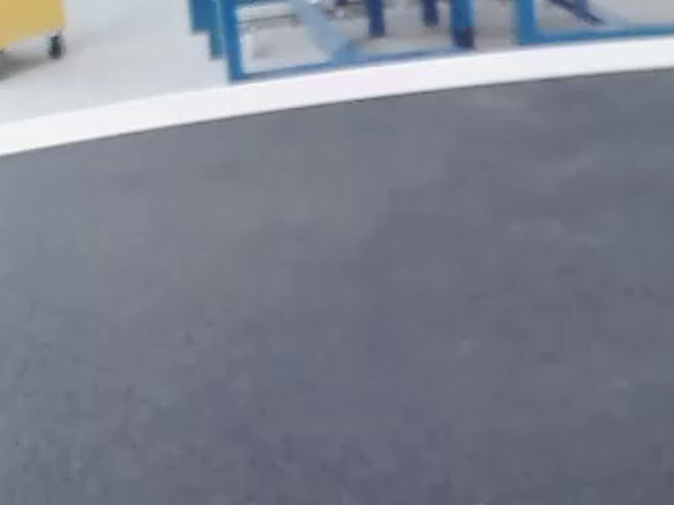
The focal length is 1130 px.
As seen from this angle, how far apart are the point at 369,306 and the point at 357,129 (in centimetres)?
32.1

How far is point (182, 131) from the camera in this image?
37.54 inches

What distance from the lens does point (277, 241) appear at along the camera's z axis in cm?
70.5

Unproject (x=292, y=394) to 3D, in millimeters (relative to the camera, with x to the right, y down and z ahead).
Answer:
(-21, 67, 532)

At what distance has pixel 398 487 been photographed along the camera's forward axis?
455 millimetres

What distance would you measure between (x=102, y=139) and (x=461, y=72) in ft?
1.114

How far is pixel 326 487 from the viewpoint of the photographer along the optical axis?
45.9 centimetres

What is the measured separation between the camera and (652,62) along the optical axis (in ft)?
3.455

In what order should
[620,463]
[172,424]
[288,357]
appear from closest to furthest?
[620,463], [172,424], [288,357]

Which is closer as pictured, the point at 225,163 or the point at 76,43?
the point at 225,163

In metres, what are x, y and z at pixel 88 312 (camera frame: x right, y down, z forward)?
(-0.144, 0.033, 0.638)

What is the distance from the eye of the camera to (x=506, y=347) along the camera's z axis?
557mm

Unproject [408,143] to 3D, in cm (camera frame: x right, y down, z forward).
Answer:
(5.5, -8.4, 86.6)

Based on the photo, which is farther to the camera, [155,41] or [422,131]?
[155,41]

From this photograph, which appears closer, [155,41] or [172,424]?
[172,424]

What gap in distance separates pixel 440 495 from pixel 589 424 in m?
0.083

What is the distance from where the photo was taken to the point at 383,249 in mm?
682

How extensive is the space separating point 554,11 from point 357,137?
10.970ft

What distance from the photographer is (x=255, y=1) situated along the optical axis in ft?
15.373

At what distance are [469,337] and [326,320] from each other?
80 mm

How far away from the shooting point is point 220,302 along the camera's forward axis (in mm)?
634

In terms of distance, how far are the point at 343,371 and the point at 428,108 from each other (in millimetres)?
447

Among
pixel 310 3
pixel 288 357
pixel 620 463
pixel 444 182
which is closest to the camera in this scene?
pixel 620 463
